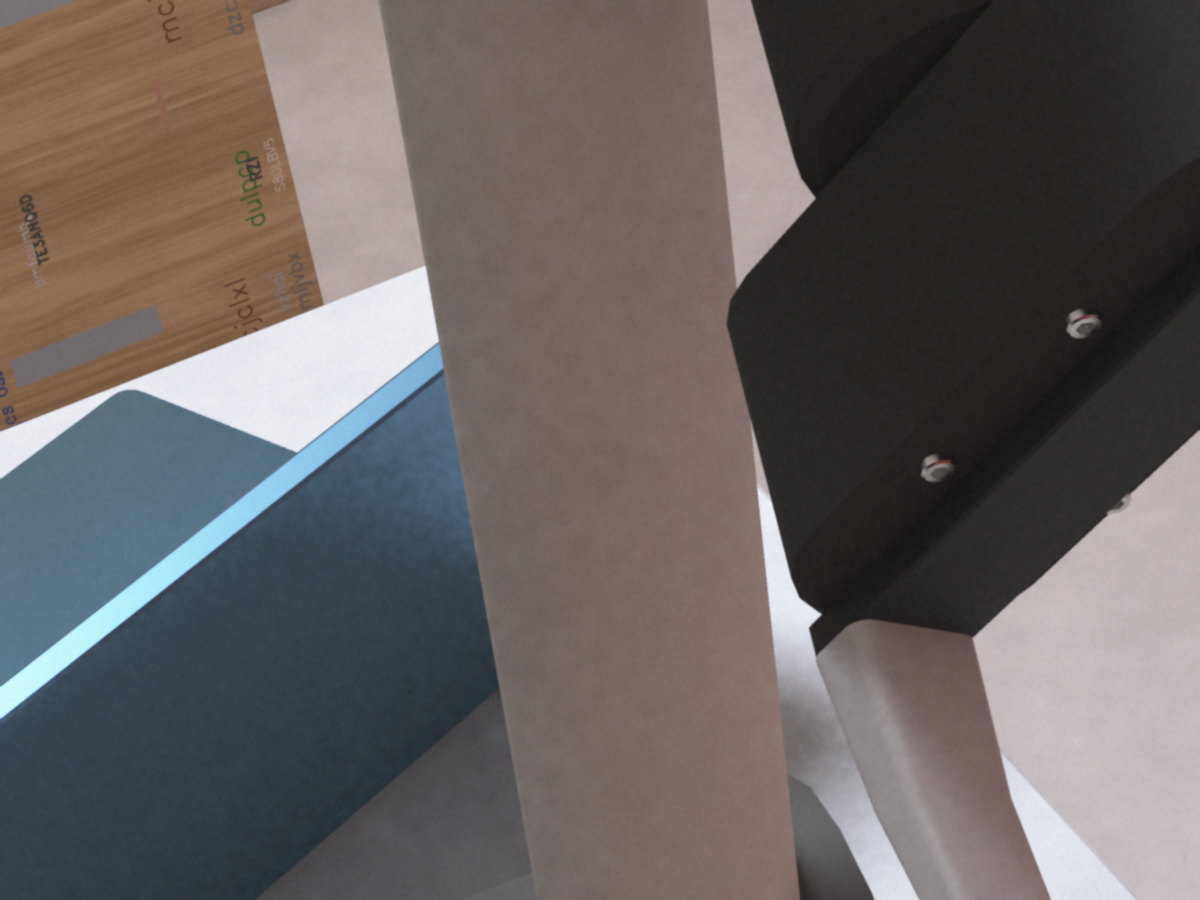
(1) Quick one: depth of the spot at (1167, 739)?
Solution: 2258 mm
(2) Is the distance from the camera to the spot at (82, 388) smaller than the distance from the camera to the spot at (548, 107)? (yes/no)
Solution: no
(3) Which is the closer of the two, the spot at (413, 741) or the spot at (877, 489)?
Solution: the spot at (877, 489)
(4) Estimate the distance that separates the spot at (82, 388) and the spot at (877, 489).
Solution: 1221 mm
(5) What's the distance from my viewpoint to the spot at (454, 555)?
Solution: 1089 mm
(6) I want to know how far the spot at (1167, 739) is from the spot at (454, 555).
Solution: 1228 mm
